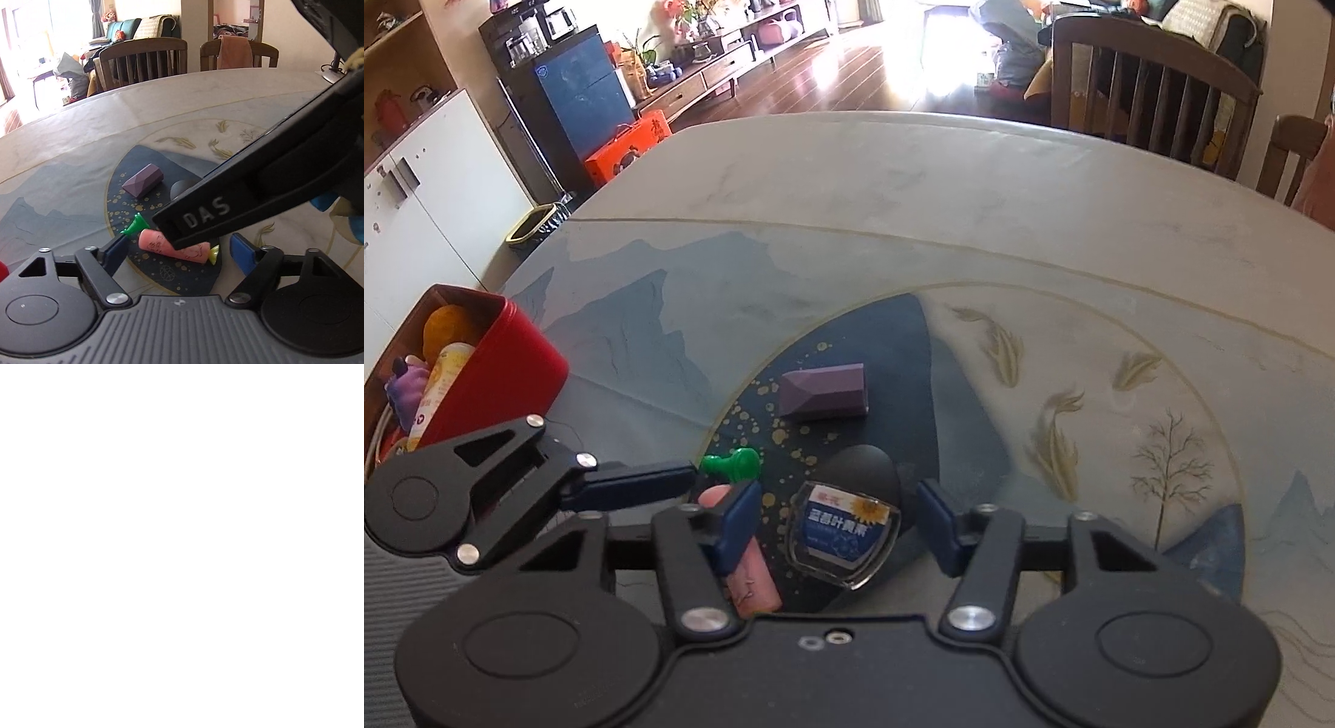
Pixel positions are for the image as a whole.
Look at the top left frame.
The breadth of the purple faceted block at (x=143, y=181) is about 21 millimetres.
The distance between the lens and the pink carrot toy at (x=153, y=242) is 150 millimetres.
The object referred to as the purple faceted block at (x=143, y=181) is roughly 38 millimetres long.
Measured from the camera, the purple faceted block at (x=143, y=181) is 192 millimetres away.
